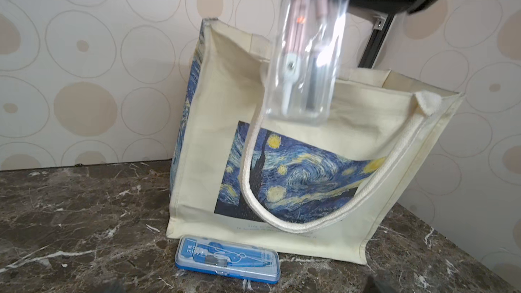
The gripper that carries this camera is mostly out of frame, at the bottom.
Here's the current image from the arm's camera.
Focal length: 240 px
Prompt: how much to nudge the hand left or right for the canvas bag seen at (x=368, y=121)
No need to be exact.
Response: 15 centimeters to the right

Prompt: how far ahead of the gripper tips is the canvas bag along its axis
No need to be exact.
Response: about 21 centimeters

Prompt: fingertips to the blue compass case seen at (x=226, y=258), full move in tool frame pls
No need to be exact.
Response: 3 centimeters to the left, 20 centimeters down, 19 centimeters forward

